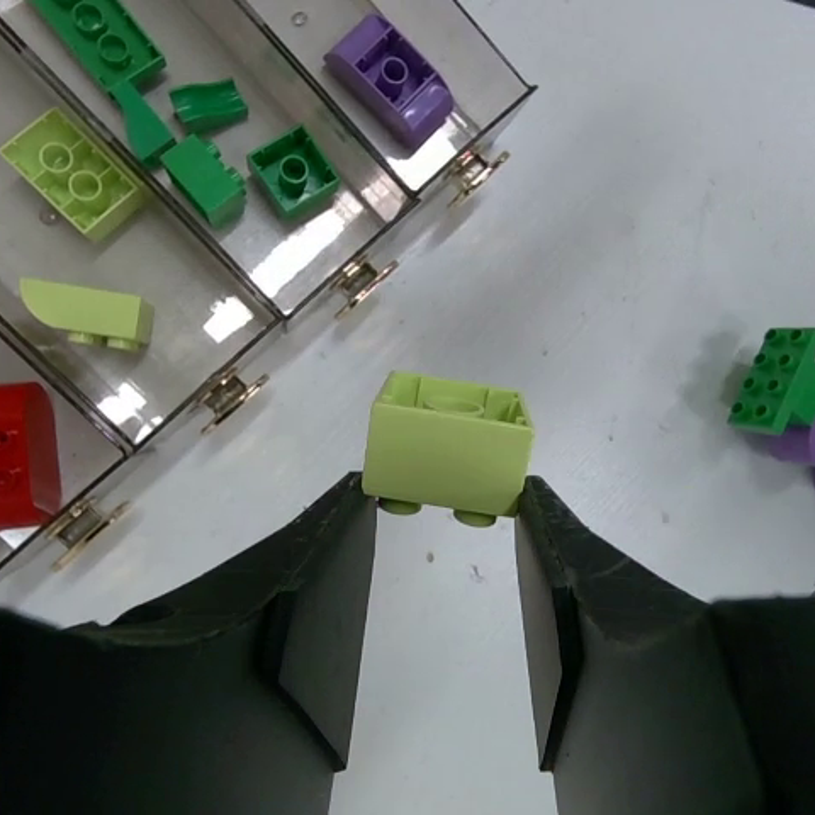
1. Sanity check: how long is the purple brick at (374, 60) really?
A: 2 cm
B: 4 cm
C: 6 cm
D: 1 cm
C
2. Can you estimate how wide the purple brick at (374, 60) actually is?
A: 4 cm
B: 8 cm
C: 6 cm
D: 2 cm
A
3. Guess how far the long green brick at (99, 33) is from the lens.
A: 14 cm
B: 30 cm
B
